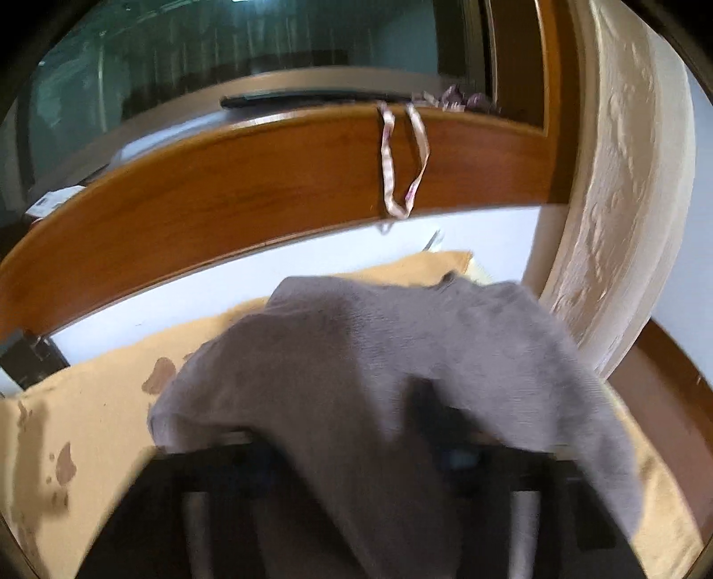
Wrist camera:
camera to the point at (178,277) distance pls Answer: approximately 230 mm
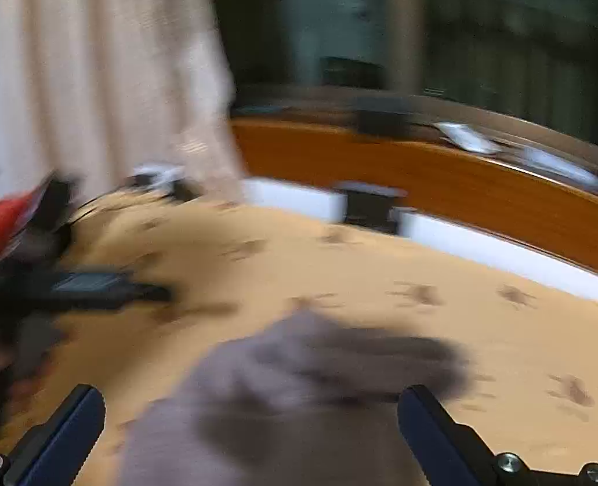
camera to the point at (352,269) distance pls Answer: approximately 422 mm
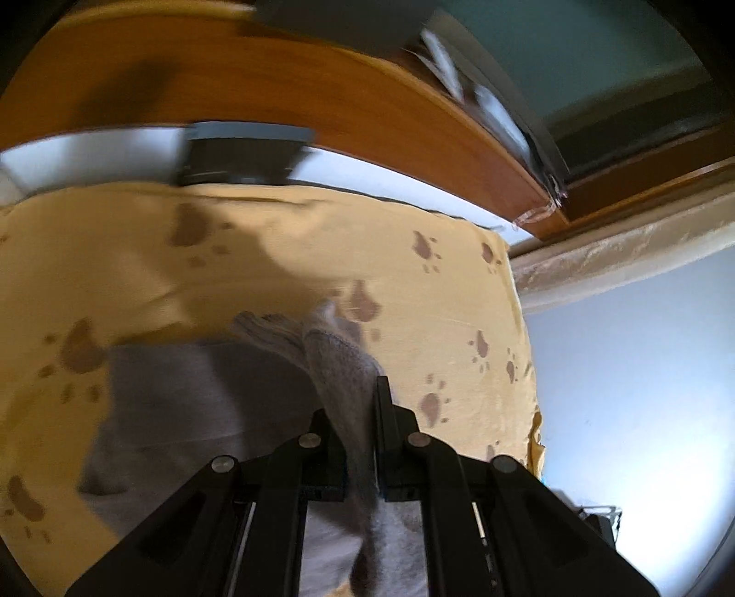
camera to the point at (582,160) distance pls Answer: approximately 472 mm
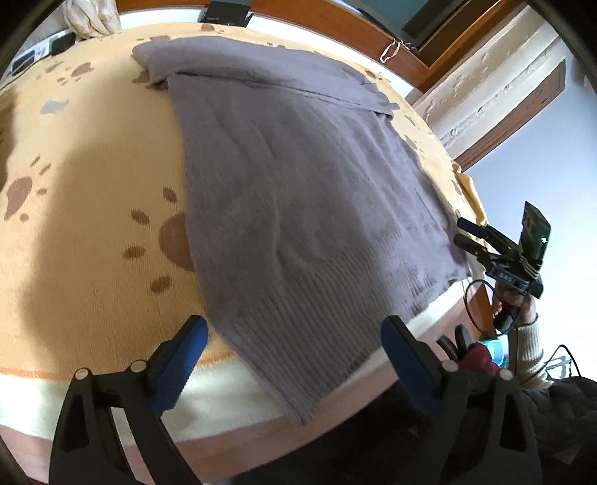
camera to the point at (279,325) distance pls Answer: approximately 126 mm
